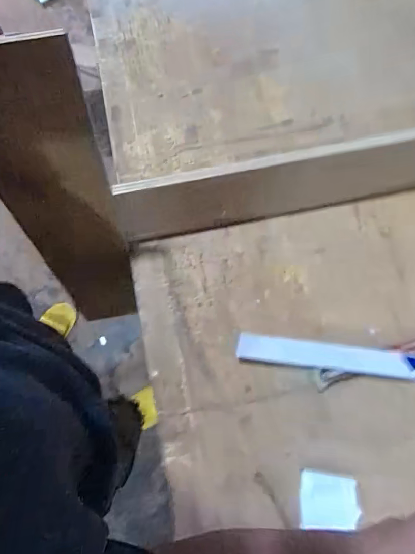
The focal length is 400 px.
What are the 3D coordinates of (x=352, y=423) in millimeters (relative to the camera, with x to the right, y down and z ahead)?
(209, 211, 665)

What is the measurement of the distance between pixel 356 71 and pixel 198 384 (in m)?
0.690

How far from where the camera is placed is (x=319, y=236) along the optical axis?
2.305 ft

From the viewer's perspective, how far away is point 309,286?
69.8 cm

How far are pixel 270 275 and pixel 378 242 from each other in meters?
0.184

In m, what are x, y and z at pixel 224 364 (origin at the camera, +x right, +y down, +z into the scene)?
(0.023, 0.134, 0.669)

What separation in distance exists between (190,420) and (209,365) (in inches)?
3.26

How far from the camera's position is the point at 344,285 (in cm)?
69.4

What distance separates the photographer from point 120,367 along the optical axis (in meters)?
1.413

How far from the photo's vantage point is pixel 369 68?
32.34 inches

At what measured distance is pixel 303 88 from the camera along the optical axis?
0.795 metres

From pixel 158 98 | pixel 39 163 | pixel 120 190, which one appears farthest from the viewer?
pixel 158 98

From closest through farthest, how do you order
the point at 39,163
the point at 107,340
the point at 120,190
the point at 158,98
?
1. the point at 39,163
2. the point at 120,190
3. the point at 158,98
4. the point at 107,340

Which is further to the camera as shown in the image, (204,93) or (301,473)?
(204,93)

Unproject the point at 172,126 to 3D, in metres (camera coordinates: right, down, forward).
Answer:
(-0.068, -0.297, 0.755)

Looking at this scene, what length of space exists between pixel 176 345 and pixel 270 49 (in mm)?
659

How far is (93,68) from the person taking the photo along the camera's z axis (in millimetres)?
745

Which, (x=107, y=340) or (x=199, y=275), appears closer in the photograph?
(x=199, y=275)

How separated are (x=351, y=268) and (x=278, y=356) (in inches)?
7.66

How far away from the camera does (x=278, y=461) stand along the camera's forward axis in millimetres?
647

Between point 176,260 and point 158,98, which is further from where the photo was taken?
point 158,98

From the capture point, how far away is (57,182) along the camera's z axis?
0.467m

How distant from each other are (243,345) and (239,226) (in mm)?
204
